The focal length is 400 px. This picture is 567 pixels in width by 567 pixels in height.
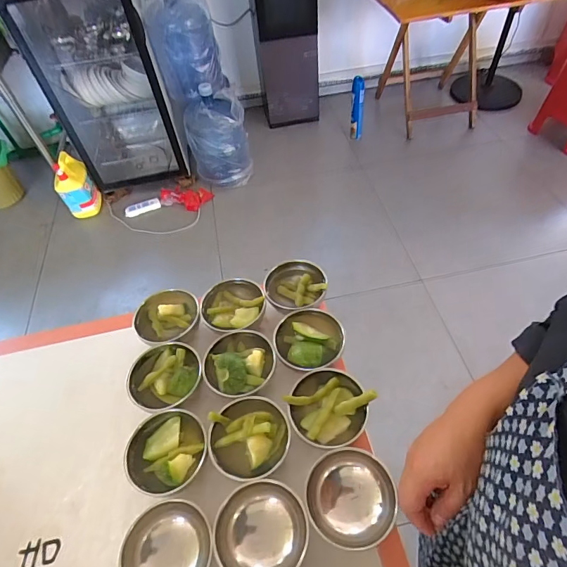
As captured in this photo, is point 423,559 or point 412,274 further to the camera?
point 412,274

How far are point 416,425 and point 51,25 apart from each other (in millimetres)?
1813

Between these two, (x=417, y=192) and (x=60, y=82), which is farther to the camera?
(x=417, y=192)

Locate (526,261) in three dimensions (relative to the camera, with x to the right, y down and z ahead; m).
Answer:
(0.952, -0.087, 1.542)

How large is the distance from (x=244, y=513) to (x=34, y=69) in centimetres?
174.6

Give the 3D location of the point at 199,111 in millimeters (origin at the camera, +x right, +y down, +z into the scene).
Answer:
(-341, -702, 1651)

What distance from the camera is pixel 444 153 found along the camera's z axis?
6.332 ft

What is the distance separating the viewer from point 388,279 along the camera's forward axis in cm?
158.6

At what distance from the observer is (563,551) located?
20.2 centimetres

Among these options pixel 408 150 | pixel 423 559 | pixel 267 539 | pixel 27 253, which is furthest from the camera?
pixel 408 150

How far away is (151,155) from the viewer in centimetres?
182.8

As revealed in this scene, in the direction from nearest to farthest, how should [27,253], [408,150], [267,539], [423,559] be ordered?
[267,539] < [423,559] < [27,253] < [408,150]

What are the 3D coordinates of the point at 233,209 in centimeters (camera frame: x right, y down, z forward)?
(-21.9, -32.8, 179.9)

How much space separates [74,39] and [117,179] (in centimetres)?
55.5

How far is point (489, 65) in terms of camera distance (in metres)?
2.193

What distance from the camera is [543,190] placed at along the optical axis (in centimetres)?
183.6

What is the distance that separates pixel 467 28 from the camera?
6.785 feet

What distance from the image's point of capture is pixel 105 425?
0.610 meters

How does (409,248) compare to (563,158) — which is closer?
(409,248)

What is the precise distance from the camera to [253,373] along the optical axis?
0.602 m

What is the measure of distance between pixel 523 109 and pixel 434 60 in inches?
21.19

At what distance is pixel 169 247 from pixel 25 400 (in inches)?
45.71

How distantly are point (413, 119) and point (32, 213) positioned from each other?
1779 millimetres
